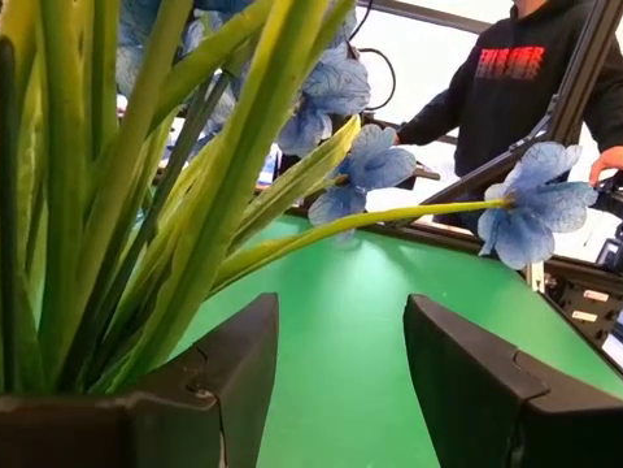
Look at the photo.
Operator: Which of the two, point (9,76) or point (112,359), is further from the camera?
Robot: point (112,359)
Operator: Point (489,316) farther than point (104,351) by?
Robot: roughly 46.9 cm
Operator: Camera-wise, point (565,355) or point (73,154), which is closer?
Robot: point (73,154)
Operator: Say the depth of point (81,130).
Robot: roughly 7.0 cm
